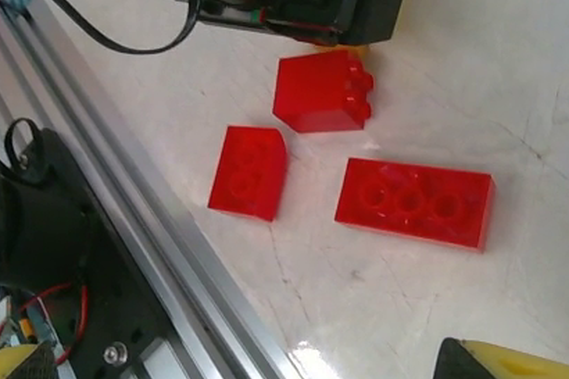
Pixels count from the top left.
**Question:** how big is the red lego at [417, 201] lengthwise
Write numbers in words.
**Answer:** sixty-four millimetres

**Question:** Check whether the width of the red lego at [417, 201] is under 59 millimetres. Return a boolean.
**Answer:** true

